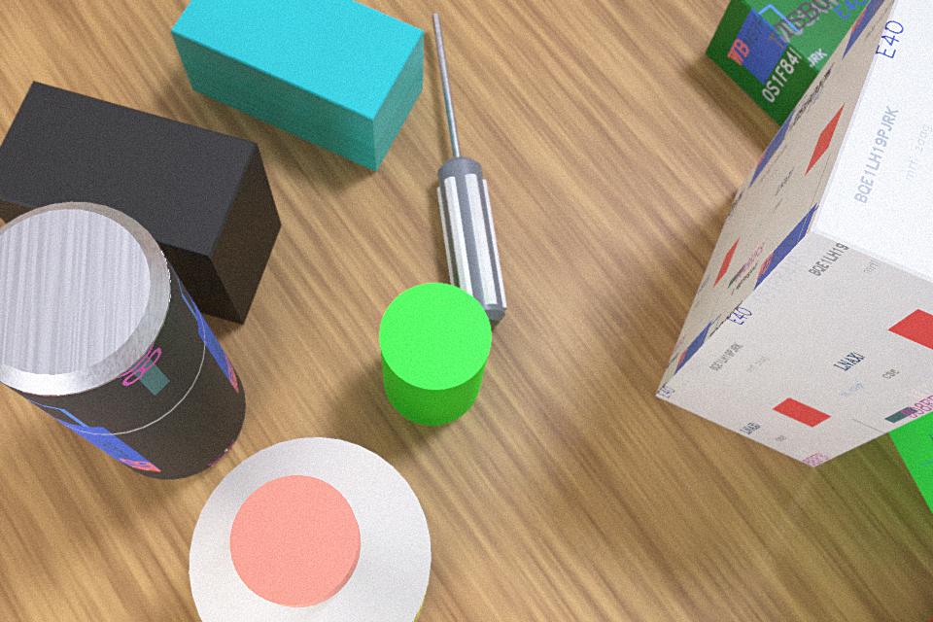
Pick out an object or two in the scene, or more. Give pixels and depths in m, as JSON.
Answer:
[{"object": "screwdriver", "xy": [467, 214], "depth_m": 0.391}, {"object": "cylinder", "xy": [433, 353], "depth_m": 0.334}]

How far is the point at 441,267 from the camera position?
0.40 metres

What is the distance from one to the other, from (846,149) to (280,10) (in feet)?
0.77

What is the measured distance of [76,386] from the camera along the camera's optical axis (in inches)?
9.71

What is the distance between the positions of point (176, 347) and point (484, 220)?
6.17 inches

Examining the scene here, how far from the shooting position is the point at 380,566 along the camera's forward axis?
0.837 ft

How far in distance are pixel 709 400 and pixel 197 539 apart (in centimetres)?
19.3

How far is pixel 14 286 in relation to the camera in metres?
0.25

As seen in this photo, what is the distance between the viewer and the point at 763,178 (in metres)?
0.36

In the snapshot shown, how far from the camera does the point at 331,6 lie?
39.0 centimetres

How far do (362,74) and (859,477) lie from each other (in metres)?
0.25

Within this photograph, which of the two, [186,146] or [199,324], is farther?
[186,146]

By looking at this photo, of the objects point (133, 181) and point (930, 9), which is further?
point (133, 181)

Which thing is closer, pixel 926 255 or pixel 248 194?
pixel 926 255

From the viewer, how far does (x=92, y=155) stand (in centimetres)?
33.5

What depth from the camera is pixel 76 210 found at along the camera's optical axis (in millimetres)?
259

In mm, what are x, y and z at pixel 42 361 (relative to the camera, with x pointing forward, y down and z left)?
(245, 12, 105)

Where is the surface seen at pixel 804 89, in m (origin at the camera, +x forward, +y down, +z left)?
(0.405, -0.090, -0.138)
